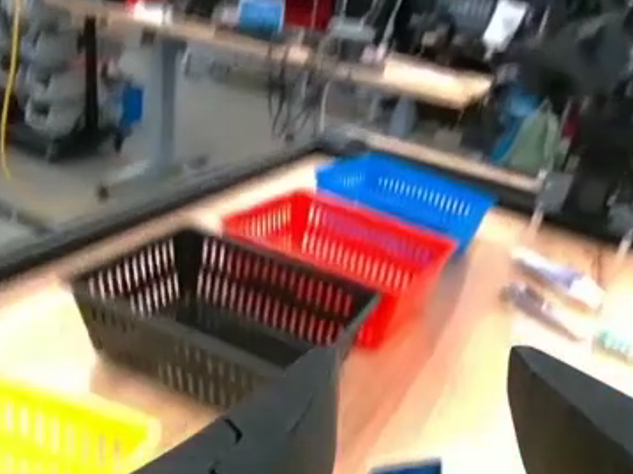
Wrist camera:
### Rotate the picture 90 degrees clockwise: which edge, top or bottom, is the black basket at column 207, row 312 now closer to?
top

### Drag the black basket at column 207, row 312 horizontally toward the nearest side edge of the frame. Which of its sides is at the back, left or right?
right

